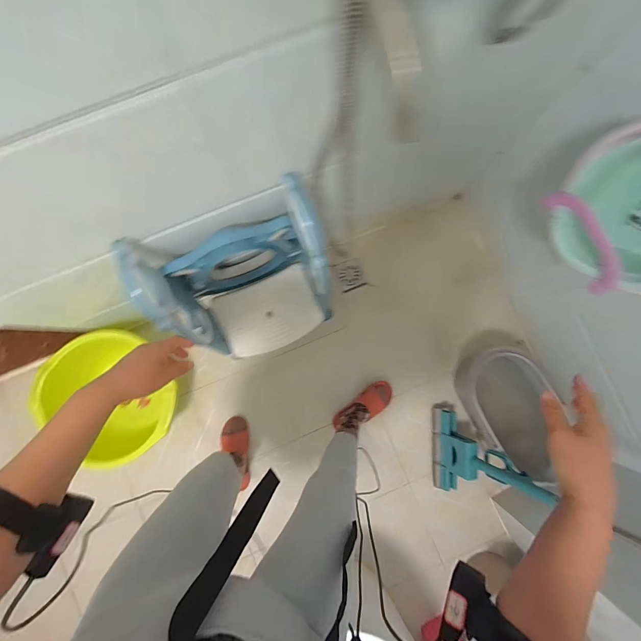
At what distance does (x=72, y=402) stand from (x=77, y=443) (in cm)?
4.2

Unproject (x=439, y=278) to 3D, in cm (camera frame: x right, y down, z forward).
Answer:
(38.7, -13.7, 106.9)

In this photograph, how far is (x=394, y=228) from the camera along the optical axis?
1.14m

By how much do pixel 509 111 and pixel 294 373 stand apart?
1.00 m

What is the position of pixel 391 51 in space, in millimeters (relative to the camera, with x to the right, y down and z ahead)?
(206, -786, 956)

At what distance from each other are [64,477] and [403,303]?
100.2 cm

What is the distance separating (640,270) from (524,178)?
14.85 inches

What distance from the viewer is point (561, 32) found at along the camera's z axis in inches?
28.06

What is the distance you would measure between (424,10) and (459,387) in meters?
1.11

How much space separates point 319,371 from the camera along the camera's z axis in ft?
3.84

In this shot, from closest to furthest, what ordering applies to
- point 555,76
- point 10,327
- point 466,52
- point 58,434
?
point 58,434 → point 555,76 → point 466,52 → point 10,327

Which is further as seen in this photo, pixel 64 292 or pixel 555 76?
pixel 64 292

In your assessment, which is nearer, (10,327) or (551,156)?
(551,156)

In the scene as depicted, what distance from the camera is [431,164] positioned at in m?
1.04

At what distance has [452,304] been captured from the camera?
106.6 cm

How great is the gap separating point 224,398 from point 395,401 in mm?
597

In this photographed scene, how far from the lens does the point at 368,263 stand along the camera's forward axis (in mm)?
1186

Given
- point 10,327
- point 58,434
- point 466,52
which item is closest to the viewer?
point 58,434

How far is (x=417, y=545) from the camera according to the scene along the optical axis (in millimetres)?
1104

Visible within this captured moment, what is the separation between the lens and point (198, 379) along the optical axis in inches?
43.90

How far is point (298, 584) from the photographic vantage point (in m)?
0.47

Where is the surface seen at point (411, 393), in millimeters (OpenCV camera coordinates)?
(315, 253, 1140)

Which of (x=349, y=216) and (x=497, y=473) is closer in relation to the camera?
(x=497, y=473)
